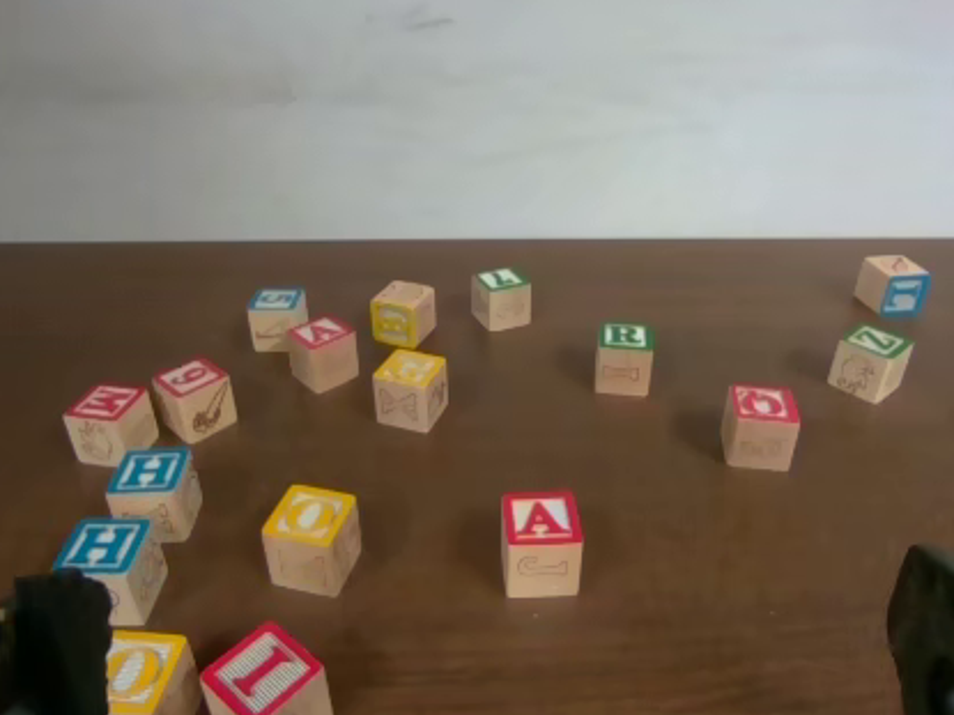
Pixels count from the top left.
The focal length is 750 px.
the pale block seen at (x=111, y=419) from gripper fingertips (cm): 32
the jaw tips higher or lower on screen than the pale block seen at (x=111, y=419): lower
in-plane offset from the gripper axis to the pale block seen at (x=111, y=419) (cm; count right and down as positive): [-18, 12]
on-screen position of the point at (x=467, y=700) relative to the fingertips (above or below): below
